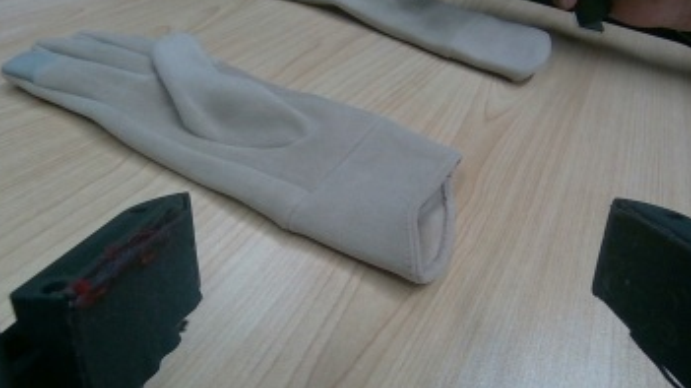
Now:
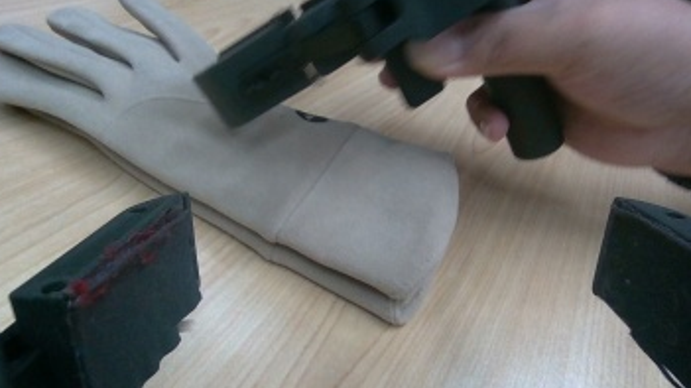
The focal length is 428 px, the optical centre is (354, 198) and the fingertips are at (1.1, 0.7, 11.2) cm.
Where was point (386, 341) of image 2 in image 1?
[408, 309]
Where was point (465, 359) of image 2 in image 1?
[488, 325]
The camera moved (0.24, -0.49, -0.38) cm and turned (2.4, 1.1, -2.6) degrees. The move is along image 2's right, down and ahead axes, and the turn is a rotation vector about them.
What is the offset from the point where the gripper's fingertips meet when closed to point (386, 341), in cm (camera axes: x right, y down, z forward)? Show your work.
Same point in image 1: (408, 309)
Lens distortion: small
Without the rotation = (408, 309) rotated by (-2.4, -1.1, 2.6) degrees = (395, 330)
Shift in y = 330 - 341 = -11 px
Pixels from centre = 330 - 198 = 132 px
Depth = (focal length · move down - pixels from centre · move ahead) / shift = (428 · (-0.49) - 132 · (-0.38)) / (-11) = (-209.72 - (-50.16)) / (-11) = -159.56 / (-11) = 14.5 cm
Right of the camera = (x - centre x) · depth / focal length = (386 - 354) · 14.5 / 428 = 1.1 cm
Down from the camera = (y - centre y) · depth / focal length = (341 - 198) · 14.5 / 428 = 4.8 cm
From the fingertips = (right, down, depth) - fingertips = (1.1, 4.8, 14.5) - (1.1, 0.7, 11.2) = (0.0, 4.1, 3.3) cm
Between the fingers? no
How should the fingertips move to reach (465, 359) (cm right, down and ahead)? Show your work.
Same point in image 1: (488, 325)
Lens distortion: small
Without the rotation = (488, 325) rotated by (-2.4, -1.1, 2.6) degrees = (474, 350)
Shift in x = 474 - 465 = 9 px, too small to triangulate
Depth ≈ 15.1 cm
Right of the camera = (x - centre x) · depth / focal length = (465 - 354) · 15.1 / 428 = 3.9 cm
Down from the camera = (y - centre y) · depth / focal length = (359 - 198) · 15.1 / 428 = 5.7 cm
From the fingertips = (right, down, depth) - fingertips = (3.9, 5.7, 15.1) - (1.1, 0.7, 11.2) = (2.8, 5.0, 3.9) cm
Between the fingers? no
